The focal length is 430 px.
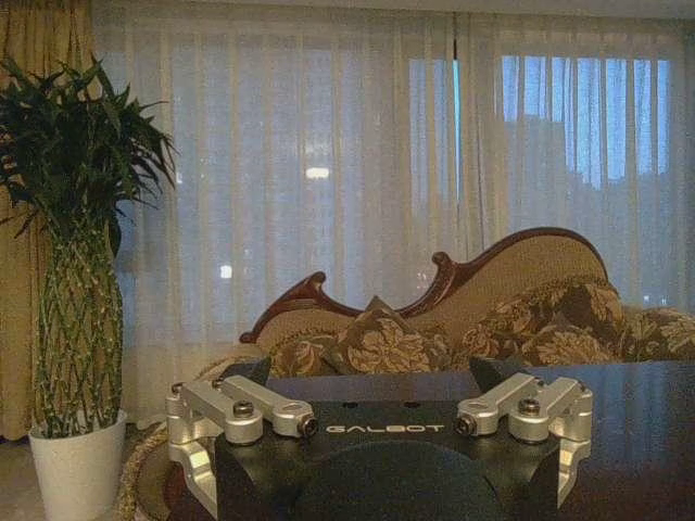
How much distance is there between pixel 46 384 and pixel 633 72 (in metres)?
3.550

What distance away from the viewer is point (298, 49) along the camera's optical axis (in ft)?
8.049

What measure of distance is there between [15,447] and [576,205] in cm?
349.4

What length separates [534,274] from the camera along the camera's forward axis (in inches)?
75.05

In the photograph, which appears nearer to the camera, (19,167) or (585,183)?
(19,167)

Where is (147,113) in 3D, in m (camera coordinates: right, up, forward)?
(-1.115, 0.838, 2.343)

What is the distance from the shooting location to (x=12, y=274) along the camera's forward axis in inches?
85.90

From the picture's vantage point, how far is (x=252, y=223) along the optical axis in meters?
2.488

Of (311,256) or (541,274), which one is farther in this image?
(311,256)

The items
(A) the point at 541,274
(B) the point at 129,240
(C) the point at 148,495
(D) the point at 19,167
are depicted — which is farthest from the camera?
(B) the point at 129,240

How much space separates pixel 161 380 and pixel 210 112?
1560 mm

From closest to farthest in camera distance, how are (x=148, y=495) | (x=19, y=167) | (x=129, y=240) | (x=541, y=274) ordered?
1. (x=148, y=495)
2. (x=19, y=167)
3. (x=541, y=274)
4. (x=129, y=240)

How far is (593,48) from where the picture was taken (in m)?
2.655

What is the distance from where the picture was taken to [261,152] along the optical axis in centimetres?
246.9

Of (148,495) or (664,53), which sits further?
(664,53)

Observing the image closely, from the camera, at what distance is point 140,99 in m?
2.355

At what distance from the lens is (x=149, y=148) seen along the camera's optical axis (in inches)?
67.35

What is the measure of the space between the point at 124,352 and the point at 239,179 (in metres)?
1.179

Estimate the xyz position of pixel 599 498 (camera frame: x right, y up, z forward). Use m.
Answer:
(0.196, -0.183, 0.332)

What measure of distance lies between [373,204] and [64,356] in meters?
1.699

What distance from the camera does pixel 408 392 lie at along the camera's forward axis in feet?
1.885

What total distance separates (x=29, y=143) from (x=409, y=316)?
63.45 inches

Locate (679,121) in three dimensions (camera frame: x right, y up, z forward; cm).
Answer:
(211.0, 92.6, 272.0)
